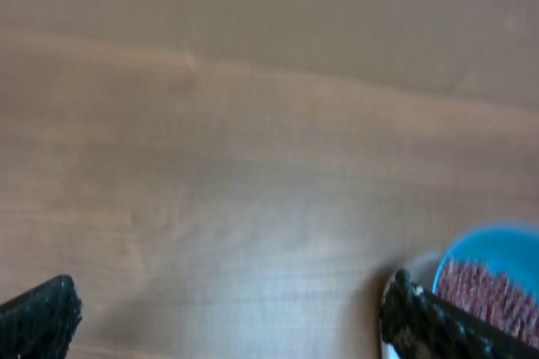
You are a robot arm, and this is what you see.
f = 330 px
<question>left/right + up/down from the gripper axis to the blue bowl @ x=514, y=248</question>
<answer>Move 0.238 metres to the right and 0.102 metres down.</answer>
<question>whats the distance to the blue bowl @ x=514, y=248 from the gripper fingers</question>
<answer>0.300 metres, roughly.</answer>
